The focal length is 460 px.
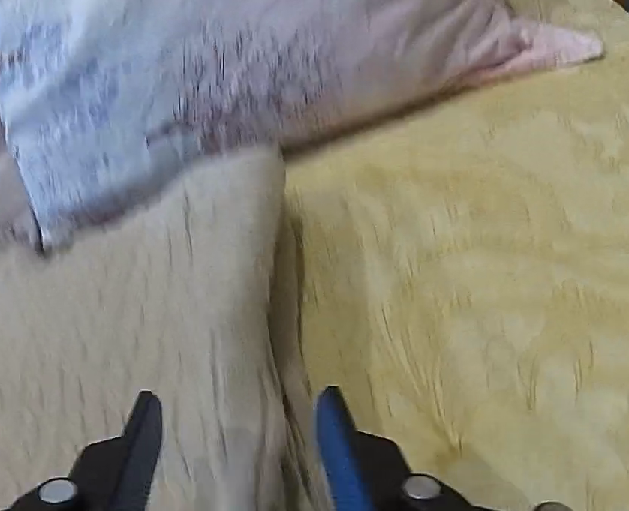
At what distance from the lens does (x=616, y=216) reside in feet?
0.626

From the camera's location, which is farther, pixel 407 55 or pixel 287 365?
pixel 407 55

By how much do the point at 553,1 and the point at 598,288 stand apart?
324 millimetres

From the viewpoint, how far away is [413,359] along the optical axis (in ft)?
0.616

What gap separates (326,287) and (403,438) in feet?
0.305

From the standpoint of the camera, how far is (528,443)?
0.471 feet

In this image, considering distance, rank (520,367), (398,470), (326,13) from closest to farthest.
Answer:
(398,470) < (520,367) < (326,13)

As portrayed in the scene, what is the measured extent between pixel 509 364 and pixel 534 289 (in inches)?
1.49

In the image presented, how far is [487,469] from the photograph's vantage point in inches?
5.65

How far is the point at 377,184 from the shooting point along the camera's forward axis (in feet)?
0.890

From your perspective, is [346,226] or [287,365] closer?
[287,365]

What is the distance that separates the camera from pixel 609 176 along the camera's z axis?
0.680 feet

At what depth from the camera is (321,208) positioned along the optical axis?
279mm

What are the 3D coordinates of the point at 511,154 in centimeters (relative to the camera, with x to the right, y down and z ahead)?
(11.5, -5.9, 24.6)

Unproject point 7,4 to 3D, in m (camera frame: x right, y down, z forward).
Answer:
(-0.236, -0.212, 0.273)

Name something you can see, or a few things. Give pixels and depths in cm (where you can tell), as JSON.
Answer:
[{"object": "folded beige knit", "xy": [121, 368]}, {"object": "bed", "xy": [579, 263], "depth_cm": 18.4}]

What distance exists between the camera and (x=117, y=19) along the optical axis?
0.261 metres

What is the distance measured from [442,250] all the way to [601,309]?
3.30 inches
